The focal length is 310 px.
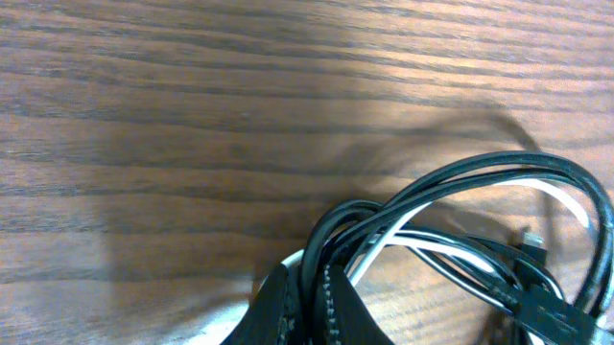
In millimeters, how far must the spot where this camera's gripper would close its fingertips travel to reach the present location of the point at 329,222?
20

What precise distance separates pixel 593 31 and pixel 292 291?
0.181m

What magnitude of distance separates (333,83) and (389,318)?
9.2 cm

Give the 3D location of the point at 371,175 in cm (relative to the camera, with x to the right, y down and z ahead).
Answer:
(2.3, 0.1, 11.6)

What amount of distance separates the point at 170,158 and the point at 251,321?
0.190 feet

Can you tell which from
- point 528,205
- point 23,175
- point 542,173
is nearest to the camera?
point 23,175

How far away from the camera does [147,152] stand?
94 mm

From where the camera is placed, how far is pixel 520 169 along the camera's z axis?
11.1 cm

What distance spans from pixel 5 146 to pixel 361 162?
10.6 cm

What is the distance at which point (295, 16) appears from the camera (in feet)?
0.346

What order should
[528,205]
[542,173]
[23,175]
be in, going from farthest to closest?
1. [528,205]
2. [542,173]
3. [23,175]

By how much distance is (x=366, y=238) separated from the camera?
0.094m

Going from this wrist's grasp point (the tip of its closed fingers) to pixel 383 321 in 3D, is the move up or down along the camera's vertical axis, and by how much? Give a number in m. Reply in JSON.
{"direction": "down", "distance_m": 0.024}

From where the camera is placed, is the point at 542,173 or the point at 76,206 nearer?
the point at 76,206

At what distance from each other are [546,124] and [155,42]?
16.2cm

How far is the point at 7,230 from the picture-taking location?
0.279 feet

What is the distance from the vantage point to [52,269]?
89mm

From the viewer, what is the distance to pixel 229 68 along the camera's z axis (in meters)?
0.100

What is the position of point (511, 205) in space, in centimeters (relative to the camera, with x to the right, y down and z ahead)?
(8.9, 1.4, 13.6)

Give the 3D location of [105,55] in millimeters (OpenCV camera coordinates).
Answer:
(-59, -34, 90)

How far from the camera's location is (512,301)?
0.105 meters

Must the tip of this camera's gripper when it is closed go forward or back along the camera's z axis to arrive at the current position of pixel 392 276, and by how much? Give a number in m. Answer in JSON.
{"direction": "forward", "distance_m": 0.025}

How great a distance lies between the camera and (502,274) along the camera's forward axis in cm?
11.0

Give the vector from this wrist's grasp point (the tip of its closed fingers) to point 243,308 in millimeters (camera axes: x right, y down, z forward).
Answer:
(-21, 12, 9)

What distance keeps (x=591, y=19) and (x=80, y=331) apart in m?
0.239

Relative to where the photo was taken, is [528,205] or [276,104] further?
[528,205]
